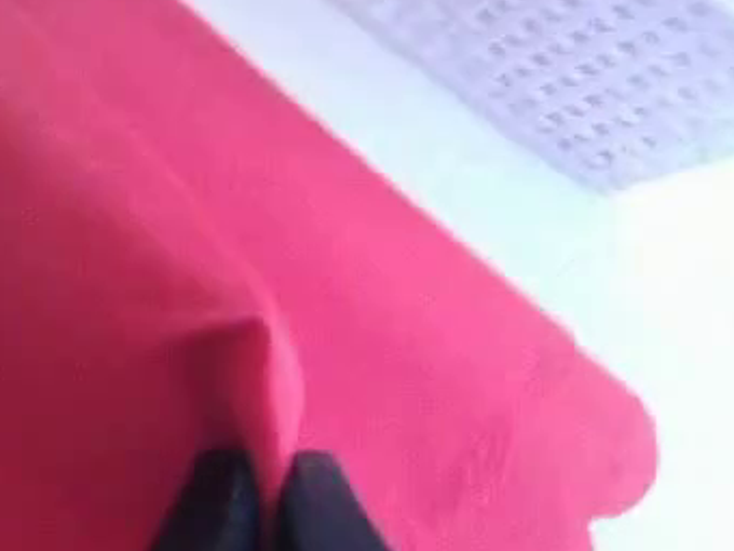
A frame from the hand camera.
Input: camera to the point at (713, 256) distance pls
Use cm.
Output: 34.5
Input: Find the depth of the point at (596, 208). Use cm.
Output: 32.9
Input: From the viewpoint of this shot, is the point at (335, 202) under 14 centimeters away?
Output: No
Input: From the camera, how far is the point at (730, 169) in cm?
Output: 35.6
